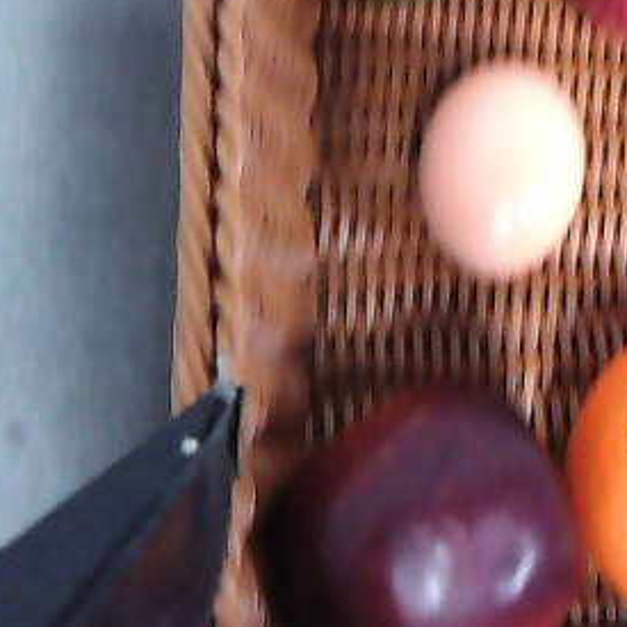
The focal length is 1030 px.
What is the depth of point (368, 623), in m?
0.207
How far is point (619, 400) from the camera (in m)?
0.249
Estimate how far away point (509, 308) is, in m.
0.292
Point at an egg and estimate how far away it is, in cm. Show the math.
Pixel: (500, 172)
Opposite edges: (502, 62), (502, 277)
Size in pixels = 277 − 62 = 215 px
Physical size ≈ 5.8 cm
Distance from the camera = focal length × physical size ÷ size in pixels = 1030 × 5.8 ÷ 215 = 27.8 cm
